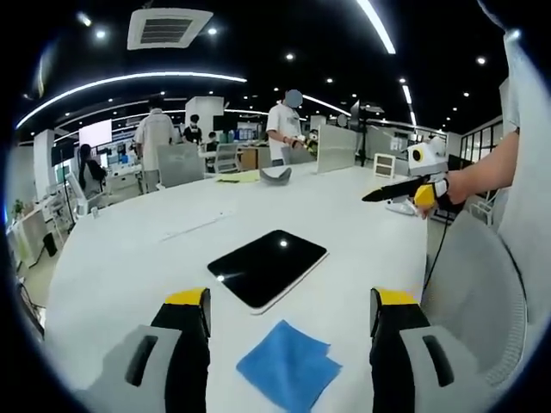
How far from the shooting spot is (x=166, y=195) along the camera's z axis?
2.558 ft

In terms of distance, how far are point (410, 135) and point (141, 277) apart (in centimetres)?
719.0

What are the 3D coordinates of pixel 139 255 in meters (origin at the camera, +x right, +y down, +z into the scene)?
(-0.372, 0.115, 0.341)

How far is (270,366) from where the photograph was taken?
158mm

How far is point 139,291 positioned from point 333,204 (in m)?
0.686

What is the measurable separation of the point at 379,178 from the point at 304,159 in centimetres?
86.6

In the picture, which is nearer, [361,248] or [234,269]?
[234,269]

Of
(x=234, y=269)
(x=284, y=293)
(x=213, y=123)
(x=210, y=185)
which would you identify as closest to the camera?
(x=284, y=293)

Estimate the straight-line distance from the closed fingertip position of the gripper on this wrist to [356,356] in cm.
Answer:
18.2

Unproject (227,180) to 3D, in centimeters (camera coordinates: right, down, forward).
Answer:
(-33.2, -17.5, 100.5)

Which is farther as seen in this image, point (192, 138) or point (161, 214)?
point (192, 138)

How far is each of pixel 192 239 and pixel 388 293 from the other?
46.6cm

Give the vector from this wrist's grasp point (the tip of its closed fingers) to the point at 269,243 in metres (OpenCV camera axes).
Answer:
(-0.036, 0.029, 0.304)

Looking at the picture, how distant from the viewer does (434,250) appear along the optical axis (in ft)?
5.359

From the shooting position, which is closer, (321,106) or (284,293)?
(284,293)

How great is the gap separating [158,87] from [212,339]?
5.755 metres

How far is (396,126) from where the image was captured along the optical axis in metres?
5.205

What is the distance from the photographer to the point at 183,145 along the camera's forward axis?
150.0cm

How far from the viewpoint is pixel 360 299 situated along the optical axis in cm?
27.1

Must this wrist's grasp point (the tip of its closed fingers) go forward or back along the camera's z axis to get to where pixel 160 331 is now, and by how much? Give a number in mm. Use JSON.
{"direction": "back", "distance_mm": 75}

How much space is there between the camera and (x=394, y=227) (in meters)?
0.517

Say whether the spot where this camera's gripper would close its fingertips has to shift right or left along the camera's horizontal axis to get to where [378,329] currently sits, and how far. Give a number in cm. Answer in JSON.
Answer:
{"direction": "right", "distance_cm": 5.0}

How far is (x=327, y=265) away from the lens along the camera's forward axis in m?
0.363

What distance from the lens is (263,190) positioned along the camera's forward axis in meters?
0.858

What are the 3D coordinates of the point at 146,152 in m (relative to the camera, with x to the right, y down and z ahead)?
(-1.651, -0.691, 1.625)

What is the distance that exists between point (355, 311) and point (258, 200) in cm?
55.7

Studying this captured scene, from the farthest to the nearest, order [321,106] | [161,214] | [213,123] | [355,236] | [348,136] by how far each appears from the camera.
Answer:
[321,106], [213,123], [348,136], [161,214], [355,236]
